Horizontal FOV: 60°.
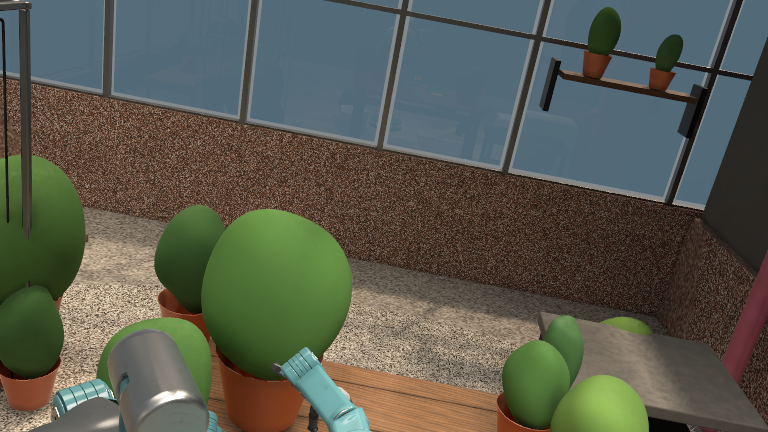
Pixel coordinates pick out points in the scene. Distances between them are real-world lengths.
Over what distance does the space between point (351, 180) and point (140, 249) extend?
169.1cm

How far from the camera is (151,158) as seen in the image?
541.8 centimetres

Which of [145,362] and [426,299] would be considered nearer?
[145,362]

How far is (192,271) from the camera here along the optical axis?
90.71 inches

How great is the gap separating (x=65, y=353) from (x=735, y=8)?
4.89m

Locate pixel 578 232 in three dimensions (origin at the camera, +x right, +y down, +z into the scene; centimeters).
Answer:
(154.8, 13.1, 534.9)

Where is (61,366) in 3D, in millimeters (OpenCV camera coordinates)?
(-1746, 815, 3638)

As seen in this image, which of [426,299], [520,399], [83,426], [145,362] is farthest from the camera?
[426,299]

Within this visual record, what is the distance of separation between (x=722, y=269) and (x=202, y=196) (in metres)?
3.95

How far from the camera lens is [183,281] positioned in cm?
232.6

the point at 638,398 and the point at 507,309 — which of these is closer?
the point at 638,398

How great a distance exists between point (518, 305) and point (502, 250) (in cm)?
46.2

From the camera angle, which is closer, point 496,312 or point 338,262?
point 338,262

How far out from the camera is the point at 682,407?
2885 millimetres

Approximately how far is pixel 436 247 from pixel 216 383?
3.33m

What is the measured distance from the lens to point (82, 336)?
392.4cm

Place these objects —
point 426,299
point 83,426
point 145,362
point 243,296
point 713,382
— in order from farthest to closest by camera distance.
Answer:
1. point 426,299
2. point 713,382
3. point 243,296
4. point 83,426
5. point 145,362

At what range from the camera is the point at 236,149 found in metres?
5.34

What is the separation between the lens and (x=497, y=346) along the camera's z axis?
4.66m

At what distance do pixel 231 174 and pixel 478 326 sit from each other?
228.9 centimetres

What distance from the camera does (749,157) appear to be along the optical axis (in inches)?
183.87

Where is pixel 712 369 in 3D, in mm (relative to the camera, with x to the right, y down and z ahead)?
(1588, 742, 3247)

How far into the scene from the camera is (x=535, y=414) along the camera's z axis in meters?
2.12
